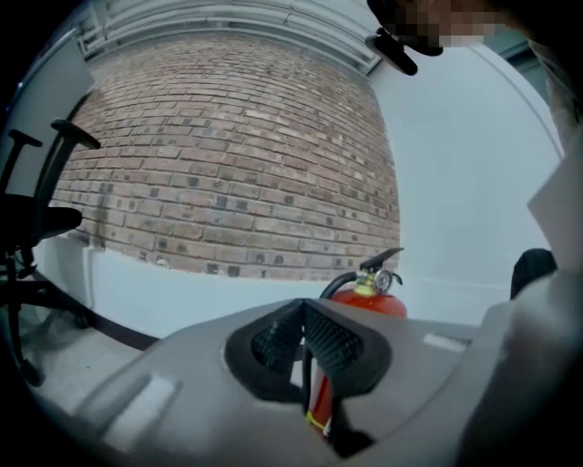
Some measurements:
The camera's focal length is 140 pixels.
how far away is the brick wall located at (228, 154) from the camera in this shot
Measure in inches.
18.4
From where the camera sits, does the point at (238, 206) lie nearer than the point at (419, 206)?
yep
Estimate the distance between the camera and the point at (270, 248). Measure in inches.
19.6
